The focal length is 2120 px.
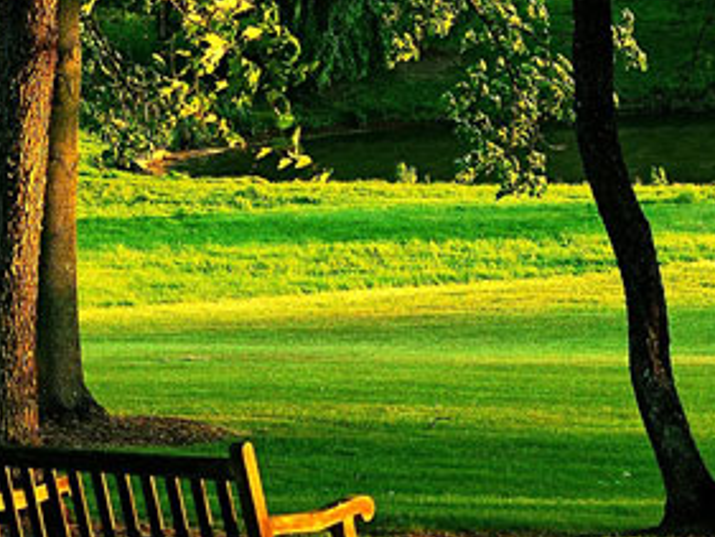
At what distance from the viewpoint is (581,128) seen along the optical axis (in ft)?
49.1

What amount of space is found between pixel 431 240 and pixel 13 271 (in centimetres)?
2716

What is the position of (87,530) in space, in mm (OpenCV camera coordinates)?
(-1122, 1093, 8875)

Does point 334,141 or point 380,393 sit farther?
point 334,141

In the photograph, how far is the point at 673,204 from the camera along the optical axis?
4704cm

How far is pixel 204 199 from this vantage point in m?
52.4

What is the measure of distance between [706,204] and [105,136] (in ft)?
87.4

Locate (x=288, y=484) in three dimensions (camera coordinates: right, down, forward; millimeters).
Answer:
(-533, 1682, 16483)

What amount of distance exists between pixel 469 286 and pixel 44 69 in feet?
74.0

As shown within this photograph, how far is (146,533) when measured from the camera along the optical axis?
571 inches

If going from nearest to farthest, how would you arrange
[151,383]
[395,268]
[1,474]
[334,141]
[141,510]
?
[1,474] → [141,510] → [151,383] → [395,268] → [334,141]

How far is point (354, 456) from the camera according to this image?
1831 cm

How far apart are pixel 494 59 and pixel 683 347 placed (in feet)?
41.1

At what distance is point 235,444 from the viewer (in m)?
8.14

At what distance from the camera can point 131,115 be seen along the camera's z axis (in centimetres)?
2324

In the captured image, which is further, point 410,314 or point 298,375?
point 410,314

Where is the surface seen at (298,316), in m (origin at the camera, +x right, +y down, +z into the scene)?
(-0.95, 0.79, 34.48)

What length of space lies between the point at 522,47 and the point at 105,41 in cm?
775

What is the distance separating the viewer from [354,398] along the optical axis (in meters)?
22.5

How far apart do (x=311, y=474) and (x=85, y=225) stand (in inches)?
1167

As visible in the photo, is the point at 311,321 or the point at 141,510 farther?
the point at 311,321

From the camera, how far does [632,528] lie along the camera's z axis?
50.3 feet

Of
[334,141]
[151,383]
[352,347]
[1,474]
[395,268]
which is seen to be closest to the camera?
[1,474]
